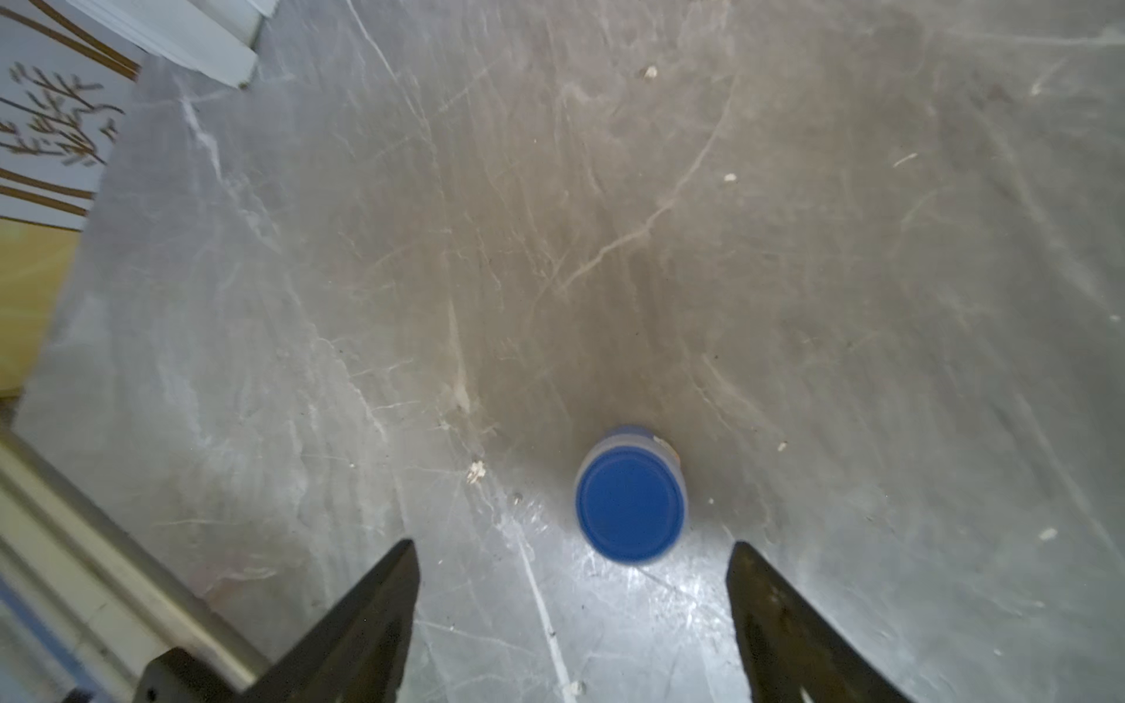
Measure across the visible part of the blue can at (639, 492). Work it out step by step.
Actual size ≈ 3.2 cm
Edge pixels: (575, 506), (683, 484)
Size in the image = sqrt((683 - 575)^2 + (506 - 484)^2) = 110 px
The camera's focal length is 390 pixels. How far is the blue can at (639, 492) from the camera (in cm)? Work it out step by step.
Distance from the camera = focal length * actual size / size in the image = 390 * 3.2 / 110 = 11.3 cm
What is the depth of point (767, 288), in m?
0.139
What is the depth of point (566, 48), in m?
0.162
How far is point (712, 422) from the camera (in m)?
0.141
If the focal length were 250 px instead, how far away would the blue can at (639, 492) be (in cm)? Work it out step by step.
Distance from the camera = focal length * actual size / size in the image = 250 * 3.2 / 110 = 7.3 cm
